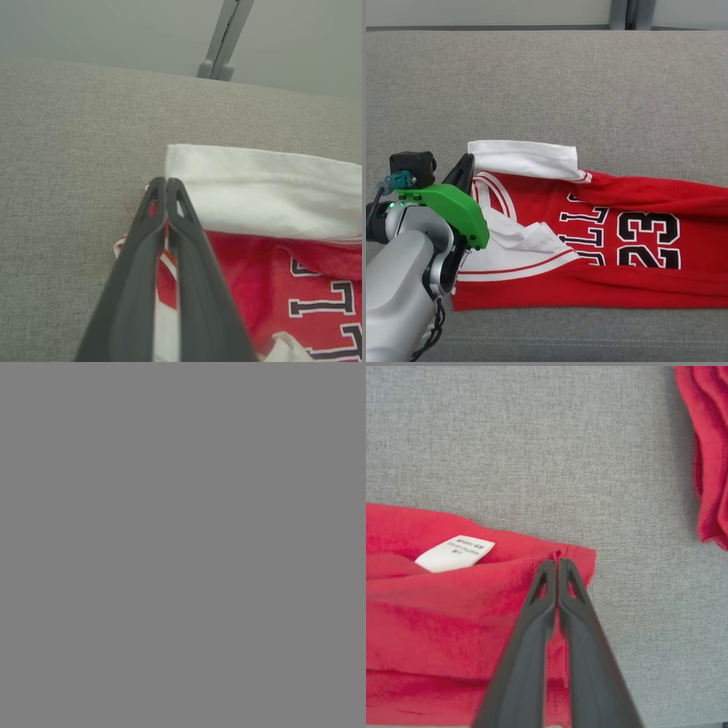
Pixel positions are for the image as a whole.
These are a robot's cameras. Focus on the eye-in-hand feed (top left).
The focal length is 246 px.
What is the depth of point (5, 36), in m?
0.614
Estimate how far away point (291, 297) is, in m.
0.181
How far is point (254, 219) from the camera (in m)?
0.132
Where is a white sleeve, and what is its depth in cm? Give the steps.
Position in the image: (279, 190)
Opposite edges: (274, 237), (283, 152)
Size in pixels = √((283 − 274)² + (237 − 152)²) = 85 px
Real size ≈ 4.8 cm
Depth = focal length × real size ÷ size in pixels = 246 × 4.8 ÷ 85 = 13.9 cm
